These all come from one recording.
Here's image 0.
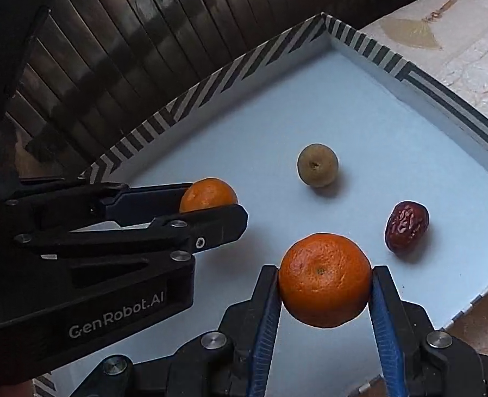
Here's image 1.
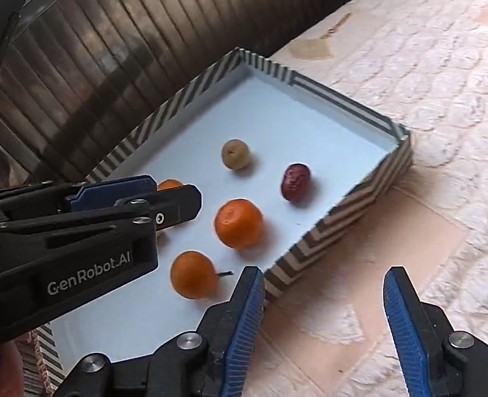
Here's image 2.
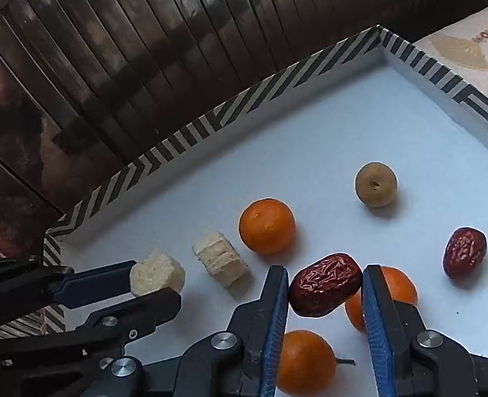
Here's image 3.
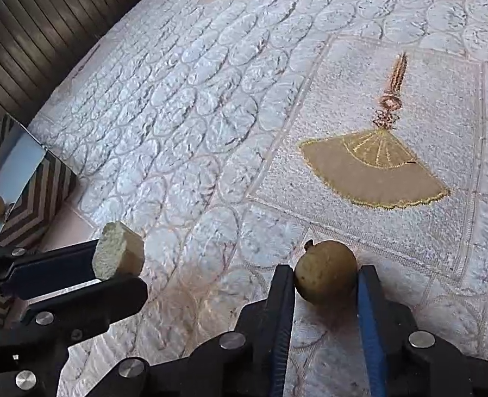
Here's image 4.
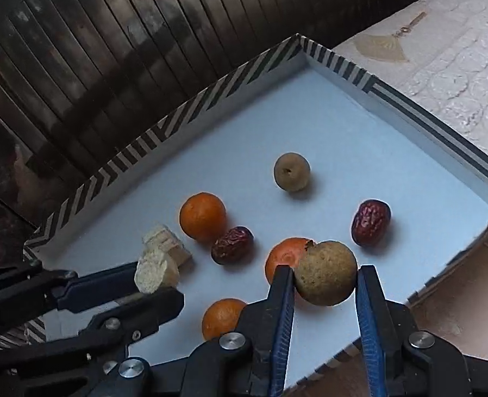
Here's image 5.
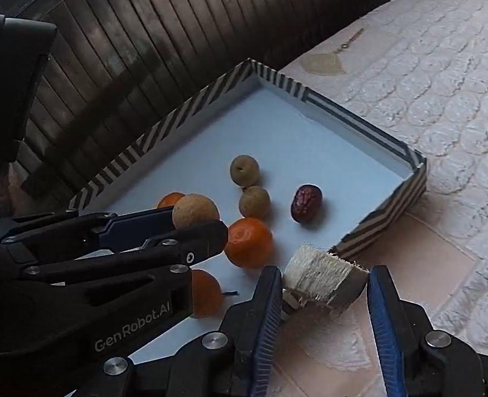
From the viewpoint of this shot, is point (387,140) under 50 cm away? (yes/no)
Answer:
yes
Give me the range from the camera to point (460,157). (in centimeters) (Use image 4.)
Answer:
16.4 cm
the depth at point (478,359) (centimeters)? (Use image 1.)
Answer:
5.7 cm
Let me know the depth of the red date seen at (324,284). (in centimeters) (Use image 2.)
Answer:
11.0 cm
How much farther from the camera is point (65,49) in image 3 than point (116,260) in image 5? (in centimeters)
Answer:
36.6 cm
